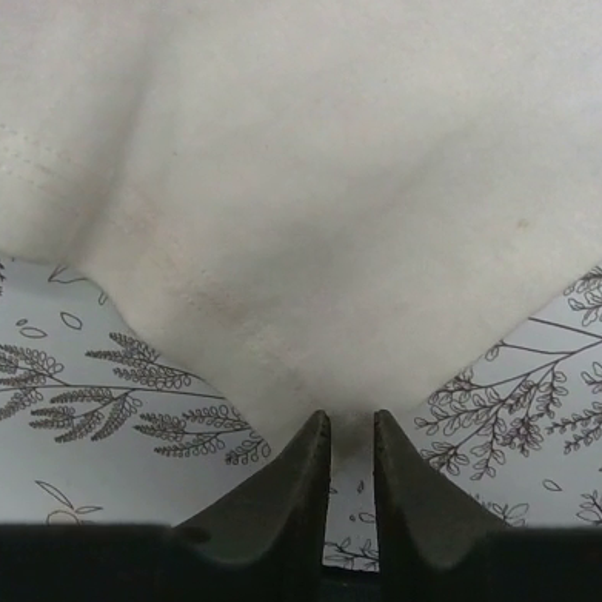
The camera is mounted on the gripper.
forward reach from fingertips to the cloth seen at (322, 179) (centimeters) = 3
